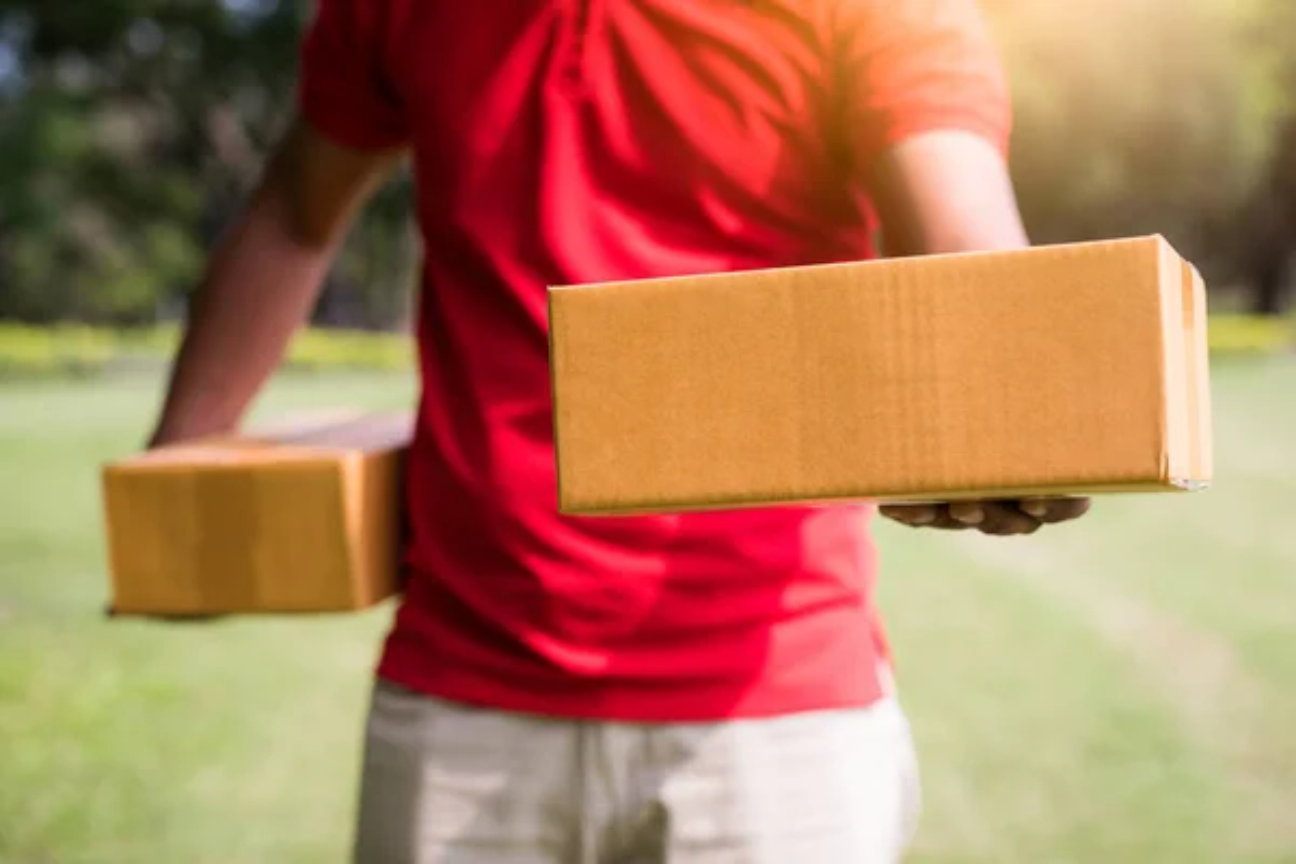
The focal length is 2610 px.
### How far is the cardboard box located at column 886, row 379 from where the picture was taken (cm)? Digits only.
112.6

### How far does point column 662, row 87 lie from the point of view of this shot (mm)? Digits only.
1372

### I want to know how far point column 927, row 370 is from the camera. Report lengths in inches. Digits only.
44.1

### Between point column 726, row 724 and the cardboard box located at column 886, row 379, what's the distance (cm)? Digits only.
31.2

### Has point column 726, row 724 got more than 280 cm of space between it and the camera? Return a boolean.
False

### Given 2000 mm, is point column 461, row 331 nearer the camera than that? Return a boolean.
True

